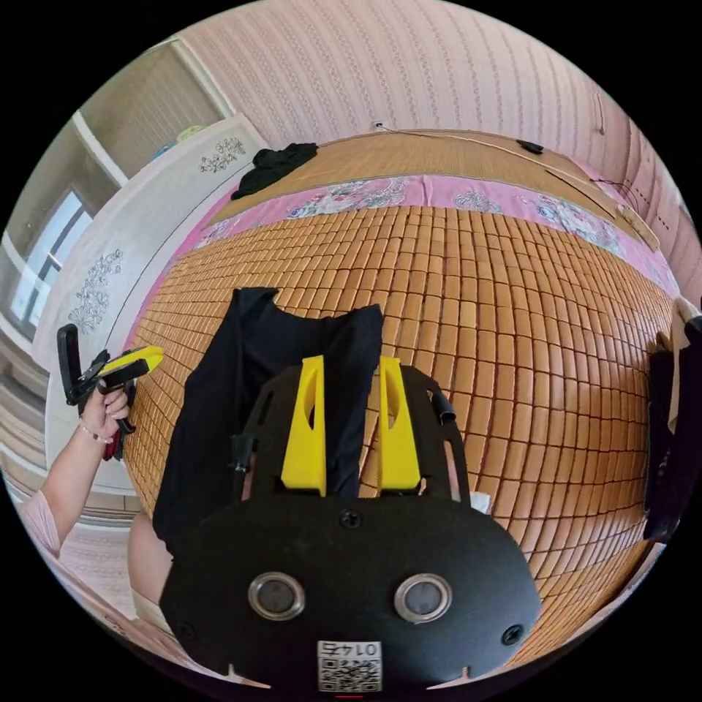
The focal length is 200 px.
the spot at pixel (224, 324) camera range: 12.5 inches.
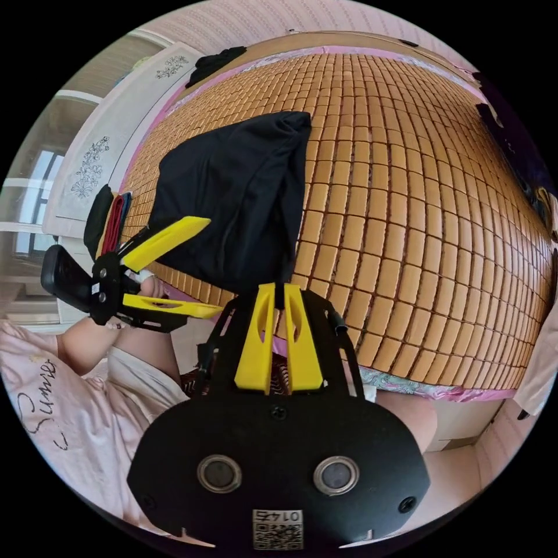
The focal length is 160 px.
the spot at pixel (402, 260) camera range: 5.5 inches.
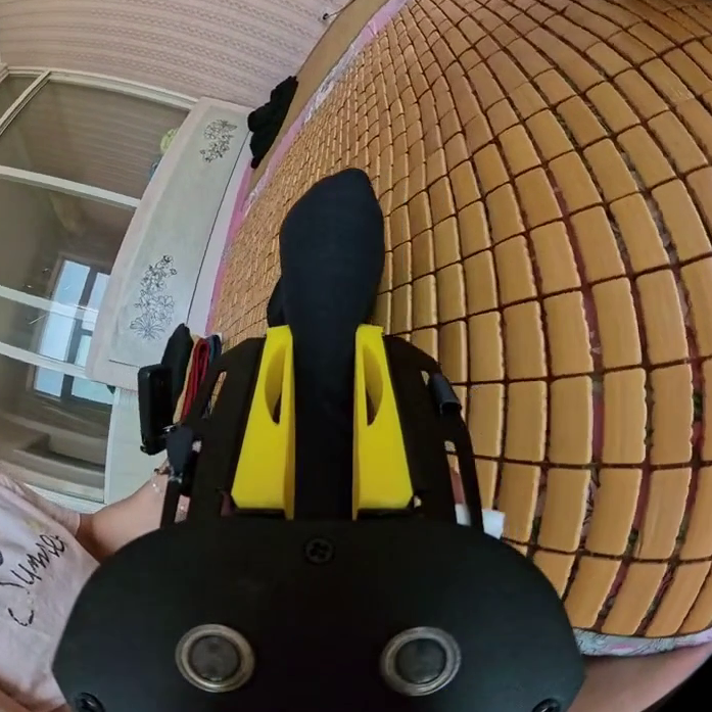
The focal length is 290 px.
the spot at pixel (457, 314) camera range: 6.4 inches.
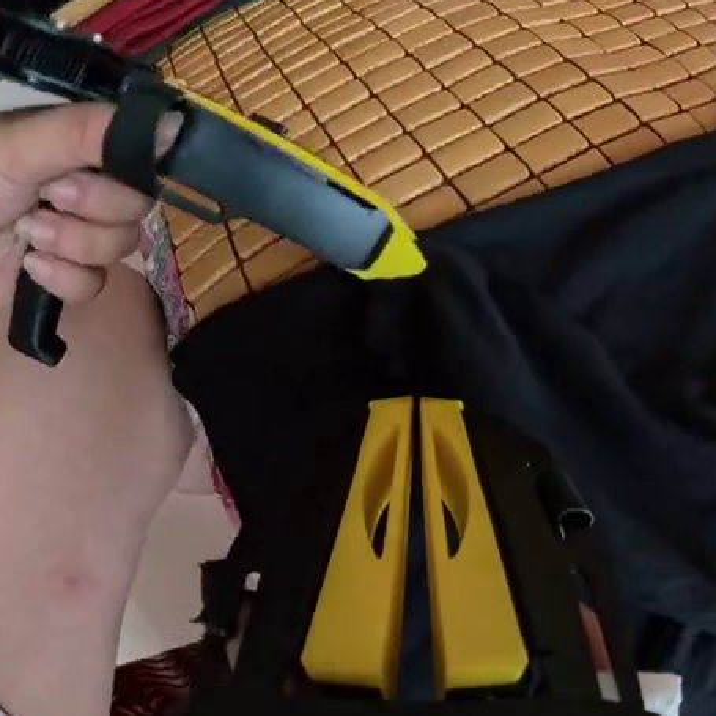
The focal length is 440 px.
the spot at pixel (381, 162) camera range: 9.5 inches.
